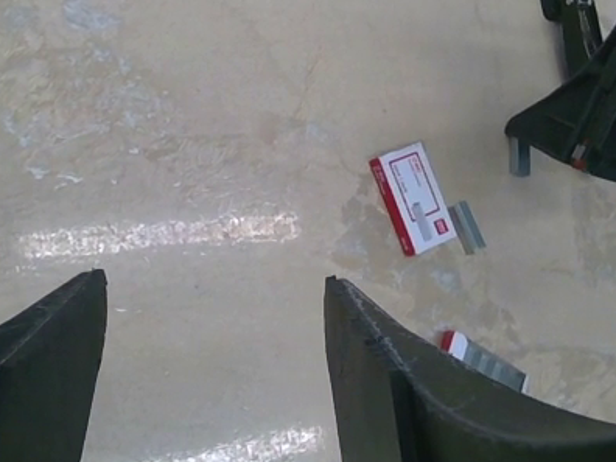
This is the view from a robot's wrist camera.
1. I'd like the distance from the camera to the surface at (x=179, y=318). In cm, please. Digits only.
33.0
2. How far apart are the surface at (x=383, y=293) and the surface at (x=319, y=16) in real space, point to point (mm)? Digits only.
190
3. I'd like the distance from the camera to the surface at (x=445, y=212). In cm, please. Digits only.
42.2
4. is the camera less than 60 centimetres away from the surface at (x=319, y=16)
Yes
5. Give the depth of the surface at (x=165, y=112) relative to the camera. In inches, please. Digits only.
13.5
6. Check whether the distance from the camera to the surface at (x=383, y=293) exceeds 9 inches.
Yes
